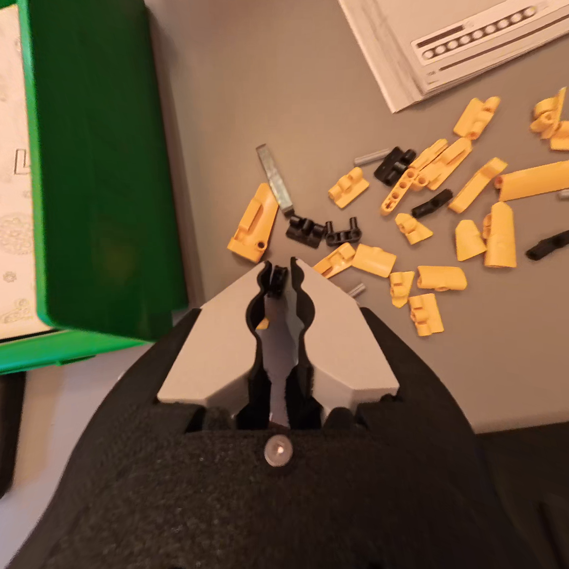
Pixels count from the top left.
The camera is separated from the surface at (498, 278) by 14.5 centimetres.
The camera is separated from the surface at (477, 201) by 15.0 centimetres.
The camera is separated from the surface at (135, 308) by 11.4 centimetres.
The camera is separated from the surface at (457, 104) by 15.6 centimetres.
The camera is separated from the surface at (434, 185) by 15.2 centimetres.
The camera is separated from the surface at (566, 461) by 11.8 centimetres.
